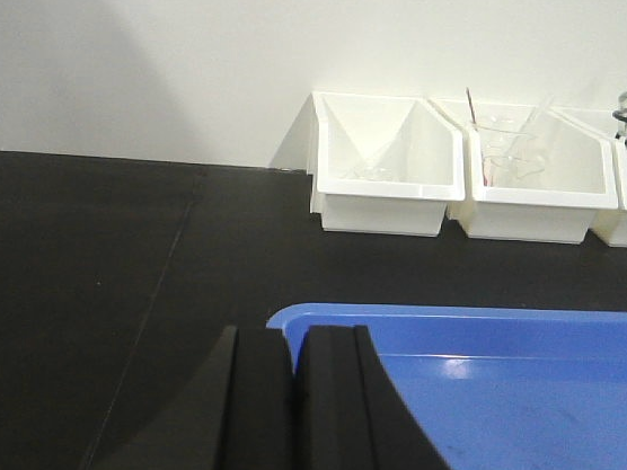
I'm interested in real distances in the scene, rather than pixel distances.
Find the distance between the point at (107, 76) and the point at (16, 320). Answer: 16.3 in
Is it the case that the point at (107, 76) lies farther from the camera than the tray @ (491, 405)? Yes or no? Answer: yes
how far away is the point at (583, 426) from the camera in this shot Answer: 14.7 in
Estimate the extra distance from the camera to the point at (174, 82) compared with the point at (246, 423). Answer: 25.8 in
Which is closer: the point at (529, 304), the point at (16, 320)? Answer: the point at (16, 320)
